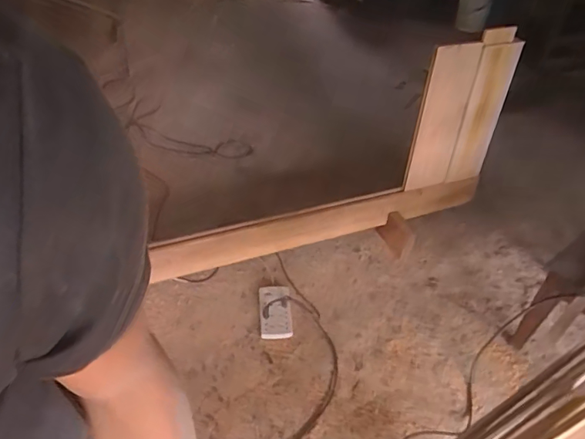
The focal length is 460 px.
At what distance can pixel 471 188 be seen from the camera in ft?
6.351

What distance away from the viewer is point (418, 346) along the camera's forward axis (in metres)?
1.645

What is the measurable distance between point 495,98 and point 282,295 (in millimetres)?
1056

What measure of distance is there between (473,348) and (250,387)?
2.543 feet

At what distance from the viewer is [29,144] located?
5.09 inches

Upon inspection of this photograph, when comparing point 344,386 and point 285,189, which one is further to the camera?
point 285,189

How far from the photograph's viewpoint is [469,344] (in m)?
1.634

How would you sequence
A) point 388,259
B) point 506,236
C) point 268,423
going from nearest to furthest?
point 268,423, point 388,259, point 506,236

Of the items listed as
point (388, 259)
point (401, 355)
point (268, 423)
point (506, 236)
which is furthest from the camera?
point (506, 236)

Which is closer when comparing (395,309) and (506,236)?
(395,309)

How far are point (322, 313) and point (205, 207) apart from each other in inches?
32.94

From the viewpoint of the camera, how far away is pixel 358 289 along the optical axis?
70.77 inches

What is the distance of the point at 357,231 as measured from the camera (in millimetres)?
1868

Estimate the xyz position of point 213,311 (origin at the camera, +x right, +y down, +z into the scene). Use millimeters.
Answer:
(-288, 330, 1687)

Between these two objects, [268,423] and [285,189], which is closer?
[268,423]

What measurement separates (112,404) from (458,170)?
1.781 meters

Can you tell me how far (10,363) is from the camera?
15.8cm

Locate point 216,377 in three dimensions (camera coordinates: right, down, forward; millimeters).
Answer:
(-245, 504, 1511)

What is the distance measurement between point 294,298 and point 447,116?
90.6cm

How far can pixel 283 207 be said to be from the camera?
214.8 cm

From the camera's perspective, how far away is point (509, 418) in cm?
74.9

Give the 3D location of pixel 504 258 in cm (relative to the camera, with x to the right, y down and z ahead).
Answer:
(88.8, 15.8, 193.3)

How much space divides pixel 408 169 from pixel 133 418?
5.785 feet
